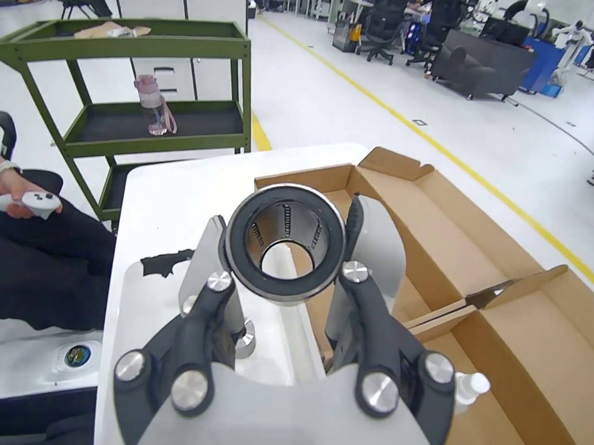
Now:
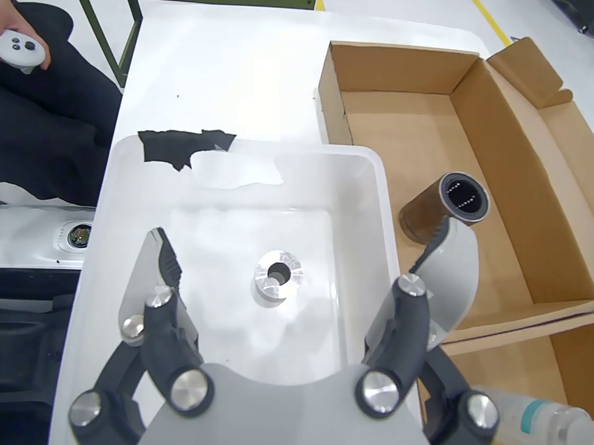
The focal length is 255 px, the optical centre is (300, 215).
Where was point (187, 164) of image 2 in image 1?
[170, 272]
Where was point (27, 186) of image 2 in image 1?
[29, 319]
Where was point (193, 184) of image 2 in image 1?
[175, 284]
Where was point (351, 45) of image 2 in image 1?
[268, 177]
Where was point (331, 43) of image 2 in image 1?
[255, 179]
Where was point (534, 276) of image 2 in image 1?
[425, 296]
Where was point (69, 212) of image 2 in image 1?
[63, 337]
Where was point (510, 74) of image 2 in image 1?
[379, 168]
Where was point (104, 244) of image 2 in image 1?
[125, 329]
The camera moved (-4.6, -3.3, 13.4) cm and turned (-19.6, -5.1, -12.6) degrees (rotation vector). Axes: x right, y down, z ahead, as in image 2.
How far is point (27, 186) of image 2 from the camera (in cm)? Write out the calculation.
Match in image 1: (29, 319)
Lens distortion: too large to triangulate
Depth ≈ 41.3 cm
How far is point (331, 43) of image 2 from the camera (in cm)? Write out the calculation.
Match in image 1: (255, 179)
Lens distortion: small
With the camera's turn undone = (255, 179) rotated by (19.6, 5.1, 12.6) degrees = (294, 75)
Parallax in x = 294 − 331 = -37 px
Pixels from centre = 294 − 300 = -6 px
Depth = (focal length × move right − pixels from centre × move ahead) / parallax = (255 × (-4.6) − (-6) × 13.4) / (-37) = (-1173 − (-80.4)) / (-37) = -1092.6 / (-37) = 29.5 cm
